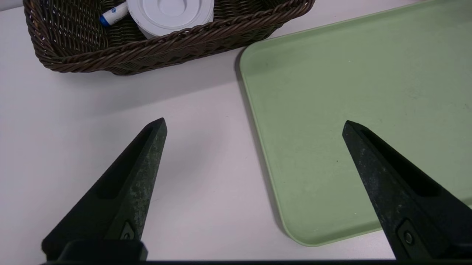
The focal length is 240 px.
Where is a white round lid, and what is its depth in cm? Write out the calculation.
Position in the image: (163, 17)
Edge pixels: (132, 18), (210, 18)
Size in pixels = 210 - 132 = 78 px
True size ~ 9.5 cm
Distance = focal length * true size / size in pixels = 240 * 9.5 / 78 = 29.2 cm
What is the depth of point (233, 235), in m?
0.288
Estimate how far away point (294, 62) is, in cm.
33.0
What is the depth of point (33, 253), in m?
0.294
